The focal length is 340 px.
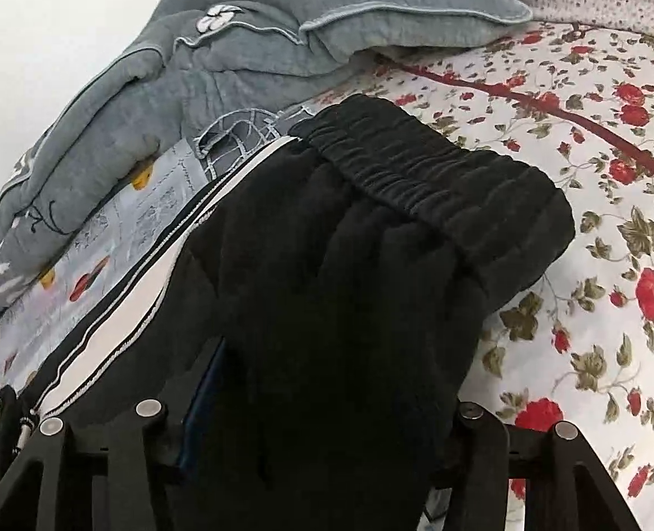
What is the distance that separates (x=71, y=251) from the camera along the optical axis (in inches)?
16.49

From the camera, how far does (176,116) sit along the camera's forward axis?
376mm

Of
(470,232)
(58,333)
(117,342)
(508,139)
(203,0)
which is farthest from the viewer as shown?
(203,0)

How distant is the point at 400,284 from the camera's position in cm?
10.1

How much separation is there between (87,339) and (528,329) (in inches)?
10.93

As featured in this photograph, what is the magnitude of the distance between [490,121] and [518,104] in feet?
0.085

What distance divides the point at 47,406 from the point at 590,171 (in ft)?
1.352

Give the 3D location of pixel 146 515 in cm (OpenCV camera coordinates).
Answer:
(-3.1, 4.5, 4.3)

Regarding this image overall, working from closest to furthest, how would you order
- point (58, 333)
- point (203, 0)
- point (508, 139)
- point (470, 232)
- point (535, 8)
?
point (470, 232) < point (508, 139) < point (535, 8) < point (58, 333) < point (203, 0)

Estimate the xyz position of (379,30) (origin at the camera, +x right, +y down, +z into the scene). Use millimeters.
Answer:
(49, -205, 249)

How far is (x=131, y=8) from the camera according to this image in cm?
48.7

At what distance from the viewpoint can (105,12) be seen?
466 mm

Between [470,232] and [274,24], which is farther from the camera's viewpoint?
[274,24]

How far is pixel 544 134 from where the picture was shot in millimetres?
154

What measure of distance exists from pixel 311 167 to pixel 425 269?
2.73 inches

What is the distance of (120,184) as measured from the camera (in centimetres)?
41.9

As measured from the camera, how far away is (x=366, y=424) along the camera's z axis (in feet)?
0.287

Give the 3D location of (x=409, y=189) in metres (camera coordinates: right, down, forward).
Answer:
(0.029, -0.026, 0.116)

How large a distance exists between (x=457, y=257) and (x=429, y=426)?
49 millimetres

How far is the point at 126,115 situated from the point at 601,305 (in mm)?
479

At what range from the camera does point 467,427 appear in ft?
0.236

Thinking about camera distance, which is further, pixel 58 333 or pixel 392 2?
pixel 58 333

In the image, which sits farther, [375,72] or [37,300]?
[37,300]
